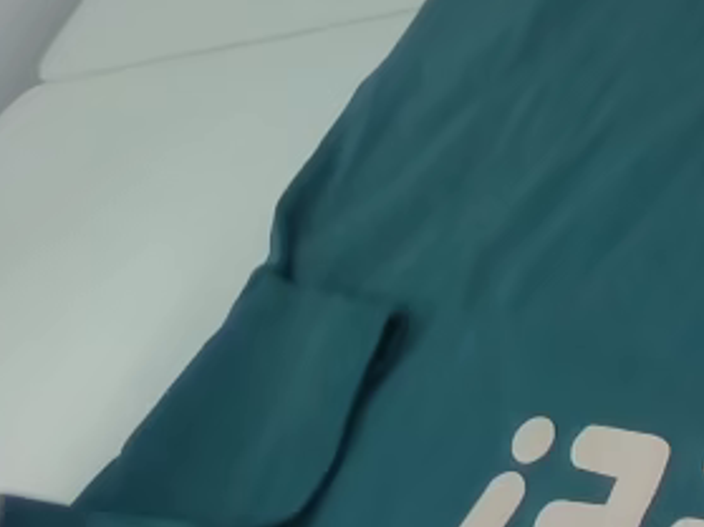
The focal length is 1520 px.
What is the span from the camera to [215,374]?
0.52 meters

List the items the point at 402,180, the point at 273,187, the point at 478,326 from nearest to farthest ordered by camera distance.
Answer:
the point at 478,326 → the point at 402,180 → the point at 273,187

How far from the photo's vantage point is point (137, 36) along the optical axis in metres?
0.82

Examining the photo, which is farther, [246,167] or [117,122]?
[117,122]

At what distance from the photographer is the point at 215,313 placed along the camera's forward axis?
1.856 feet

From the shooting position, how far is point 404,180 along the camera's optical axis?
0.53 meters

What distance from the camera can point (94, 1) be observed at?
0.90 m

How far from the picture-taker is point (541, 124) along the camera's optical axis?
49.4 centimetres

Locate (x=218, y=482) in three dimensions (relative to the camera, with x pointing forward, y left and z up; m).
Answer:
(0.481, 0.042, -0.069)

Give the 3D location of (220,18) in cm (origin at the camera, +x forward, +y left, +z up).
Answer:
(74.9, 6.4, 12.0)

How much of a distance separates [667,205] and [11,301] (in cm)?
37.2

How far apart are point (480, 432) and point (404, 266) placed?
9.2cm

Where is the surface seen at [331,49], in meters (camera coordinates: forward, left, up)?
(0.642, 0.008, 0.090)

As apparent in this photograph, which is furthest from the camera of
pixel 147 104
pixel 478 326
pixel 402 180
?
pixel 147 104

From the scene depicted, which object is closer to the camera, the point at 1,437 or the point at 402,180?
the point at 402,180

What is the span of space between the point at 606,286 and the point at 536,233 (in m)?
0.04

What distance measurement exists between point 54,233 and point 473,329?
325 mm

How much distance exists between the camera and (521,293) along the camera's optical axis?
1.460 ft

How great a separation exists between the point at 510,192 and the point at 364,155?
0.301 ft

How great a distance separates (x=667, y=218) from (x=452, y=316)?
0.07m

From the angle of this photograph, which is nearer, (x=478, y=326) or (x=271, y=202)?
(x=478, y=326)

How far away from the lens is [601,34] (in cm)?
50.4

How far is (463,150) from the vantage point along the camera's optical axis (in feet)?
1.70
